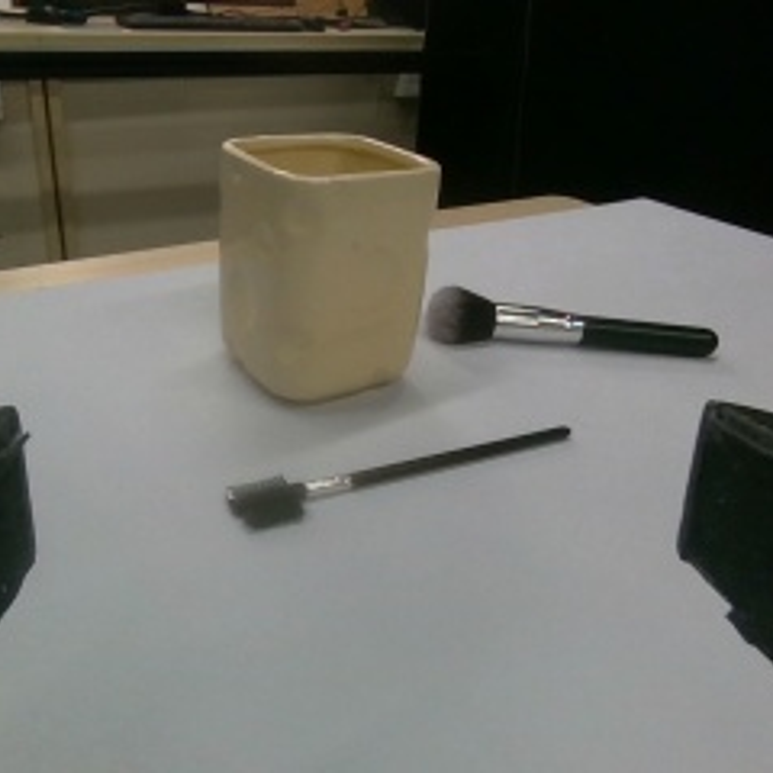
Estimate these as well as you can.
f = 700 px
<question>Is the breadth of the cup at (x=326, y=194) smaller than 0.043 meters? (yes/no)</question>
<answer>No.</answer>
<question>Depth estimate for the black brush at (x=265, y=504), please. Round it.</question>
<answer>27 centimeters.</answer>
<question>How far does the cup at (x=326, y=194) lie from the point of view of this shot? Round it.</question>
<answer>28 centimeters.</answer>
